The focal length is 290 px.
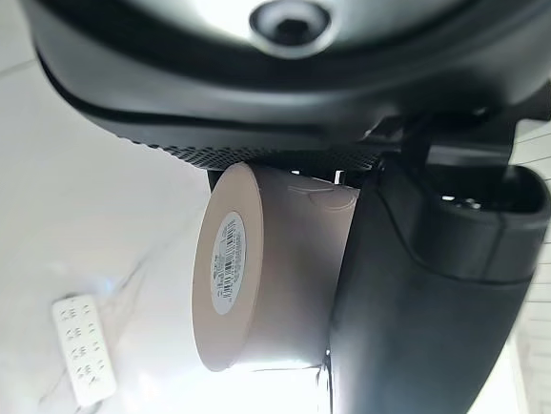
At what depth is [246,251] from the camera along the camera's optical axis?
8.5 centimetres

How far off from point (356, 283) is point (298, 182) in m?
0.037

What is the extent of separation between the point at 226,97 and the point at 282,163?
48 millimetres

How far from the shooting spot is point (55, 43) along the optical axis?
1.96 inches

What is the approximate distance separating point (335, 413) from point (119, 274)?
2.255 ft

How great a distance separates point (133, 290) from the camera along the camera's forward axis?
0.669 m

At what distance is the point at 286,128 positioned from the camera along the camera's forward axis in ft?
0.184

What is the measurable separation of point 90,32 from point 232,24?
0.021 meters

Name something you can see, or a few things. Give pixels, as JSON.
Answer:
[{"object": "cup", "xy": [267, 261]}]

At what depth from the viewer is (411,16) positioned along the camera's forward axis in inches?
1.62

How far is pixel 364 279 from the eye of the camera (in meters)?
0.064

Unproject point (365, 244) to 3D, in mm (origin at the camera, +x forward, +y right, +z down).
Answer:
(64, 21, 9)

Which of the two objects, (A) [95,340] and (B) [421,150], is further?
(A) [95,340]

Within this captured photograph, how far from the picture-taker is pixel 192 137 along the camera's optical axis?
2.58 inches

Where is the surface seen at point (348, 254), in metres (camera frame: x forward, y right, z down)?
(0.071, 0.019, 0.012)

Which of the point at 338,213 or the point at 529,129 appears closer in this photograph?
the point at 529,129

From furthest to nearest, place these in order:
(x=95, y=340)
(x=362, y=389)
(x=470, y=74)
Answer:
1. (x=95, y=340)
2. (x=362, y=389)
3. (x=470, y=74)

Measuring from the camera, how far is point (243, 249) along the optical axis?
87 millimetres
